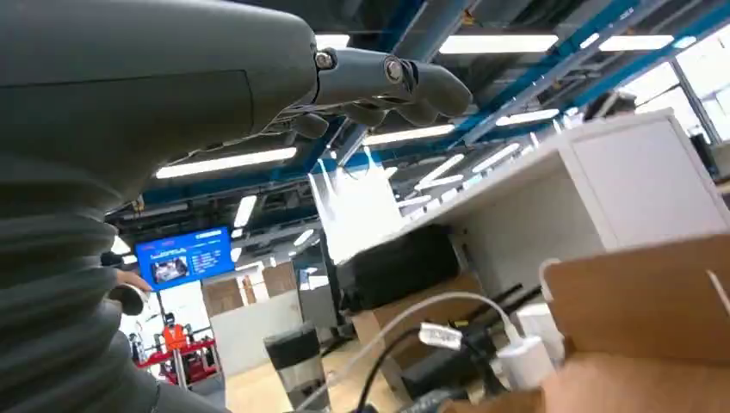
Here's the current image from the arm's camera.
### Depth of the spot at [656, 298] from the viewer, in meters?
About 0.190 m

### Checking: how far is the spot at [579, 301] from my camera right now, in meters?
About 0.232 m

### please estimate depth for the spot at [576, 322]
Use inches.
About 9.3 in

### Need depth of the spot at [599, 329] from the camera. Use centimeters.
About 22.3 cm

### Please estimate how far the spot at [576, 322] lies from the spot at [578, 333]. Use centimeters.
About 0.8 cm

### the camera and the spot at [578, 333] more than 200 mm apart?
Yes

